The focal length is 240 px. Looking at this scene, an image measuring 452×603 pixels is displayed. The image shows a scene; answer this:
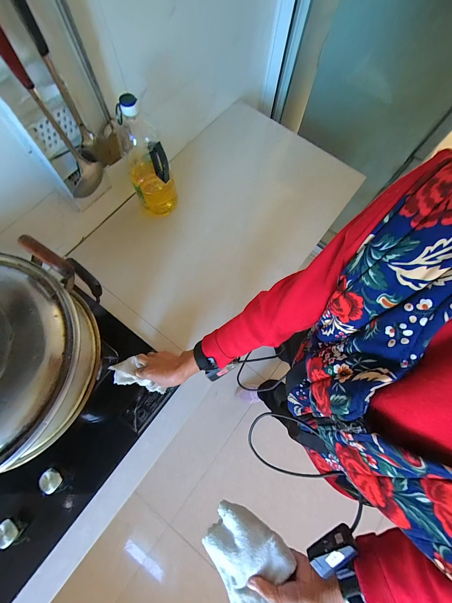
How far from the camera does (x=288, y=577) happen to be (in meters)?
0.379

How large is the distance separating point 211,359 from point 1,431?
0.970 ft

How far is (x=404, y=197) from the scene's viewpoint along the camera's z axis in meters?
0.179

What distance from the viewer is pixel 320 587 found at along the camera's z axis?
1.151ft

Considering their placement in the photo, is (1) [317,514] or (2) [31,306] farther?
(1) [317,514]

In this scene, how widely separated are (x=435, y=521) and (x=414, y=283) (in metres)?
0.177

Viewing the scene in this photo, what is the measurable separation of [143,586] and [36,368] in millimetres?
1348

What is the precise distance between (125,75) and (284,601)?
1.294m

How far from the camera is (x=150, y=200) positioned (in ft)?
2.184

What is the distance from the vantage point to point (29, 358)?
0.323 m

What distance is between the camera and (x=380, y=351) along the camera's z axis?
206 mm

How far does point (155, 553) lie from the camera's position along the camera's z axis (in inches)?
42.07

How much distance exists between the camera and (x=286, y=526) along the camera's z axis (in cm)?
109.7

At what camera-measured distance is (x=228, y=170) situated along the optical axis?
99.7 cm

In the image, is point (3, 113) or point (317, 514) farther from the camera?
point (317, 514)

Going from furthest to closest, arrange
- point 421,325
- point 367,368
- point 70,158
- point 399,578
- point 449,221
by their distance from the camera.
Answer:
point 70,158
point 399,578
point 367,368
point 421,325
point 449,221

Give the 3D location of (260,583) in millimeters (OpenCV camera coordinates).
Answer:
(56, 457, 390)

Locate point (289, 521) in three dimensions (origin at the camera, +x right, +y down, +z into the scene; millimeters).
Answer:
(289, 1012, 1106)

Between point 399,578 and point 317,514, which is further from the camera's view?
point 317,514

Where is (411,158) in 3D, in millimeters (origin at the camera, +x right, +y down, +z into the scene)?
(764, -590, 994)

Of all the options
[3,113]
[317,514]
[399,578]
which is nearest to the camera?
[399,578]

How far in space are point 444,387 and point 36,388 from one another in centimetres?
43.0

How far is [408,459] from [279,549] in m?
0.374
